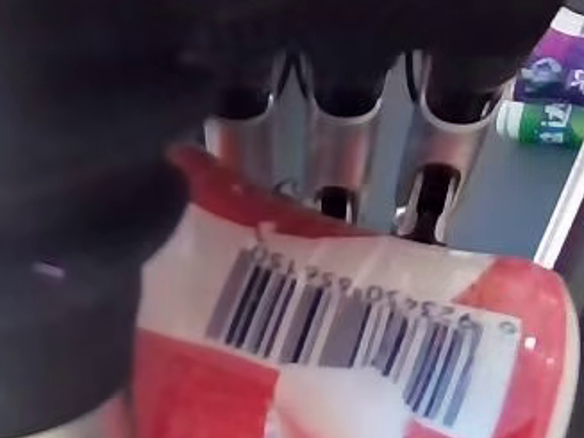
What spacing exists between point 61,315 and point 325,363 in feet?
0.164

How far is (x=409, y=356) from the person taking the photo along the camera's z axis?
9.4 cm

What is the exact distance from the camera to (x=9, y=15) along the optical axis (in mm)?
48

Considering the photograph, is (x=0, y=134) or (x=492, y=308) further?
(x=492, y=308)

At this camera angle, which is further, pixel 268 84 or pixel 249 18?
pixel 268 84

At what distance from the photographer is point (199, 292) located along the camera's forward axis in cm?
10.0

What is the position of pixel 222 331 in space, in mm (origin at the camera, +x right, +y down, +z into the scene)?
(-13, 21, 98)

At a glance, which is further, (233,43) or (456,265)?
(456,265)

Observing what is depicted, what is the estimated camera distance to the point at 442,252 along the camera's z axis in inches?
4.10

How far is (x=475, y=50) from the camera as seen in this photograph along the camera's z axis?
0.324 feet

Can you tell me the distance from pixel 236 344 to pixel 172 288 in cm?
1.6

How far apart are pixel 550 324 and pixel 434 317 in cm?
1.9

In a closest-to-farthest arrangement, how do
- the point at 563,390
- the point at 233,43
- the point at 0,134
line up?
the point at 0,134 < the point at 233,43 < the point at 563,390

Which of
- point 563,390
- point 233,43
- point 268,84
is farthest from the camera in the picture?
point 268,84

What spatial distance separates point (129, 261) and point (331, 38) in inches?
1.82

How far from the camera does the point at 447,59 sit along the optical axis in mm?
102

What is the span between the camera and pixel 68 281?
0.059 m

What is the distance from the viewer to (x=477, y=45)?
9.8cm

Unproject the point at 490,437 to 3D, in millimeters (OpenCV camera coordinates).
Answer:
(33, 36, 87)

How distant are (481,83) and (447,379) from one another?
55mm

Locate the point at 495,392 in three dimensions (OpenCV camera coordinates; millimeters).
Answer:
(34, 29, 90)

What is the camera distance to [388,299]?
9.9 cm
